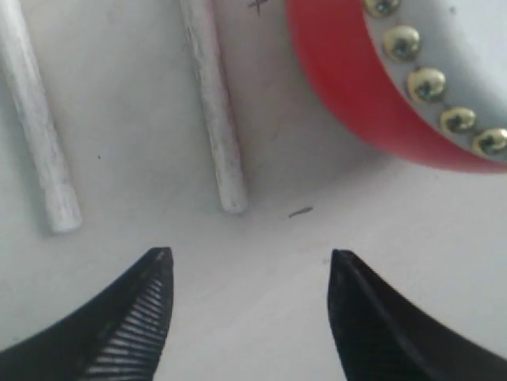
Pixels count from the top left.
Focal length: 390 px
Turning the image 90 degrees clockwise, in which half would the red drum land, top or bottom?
bottom
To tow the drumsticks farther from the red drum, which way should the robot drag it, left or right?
left
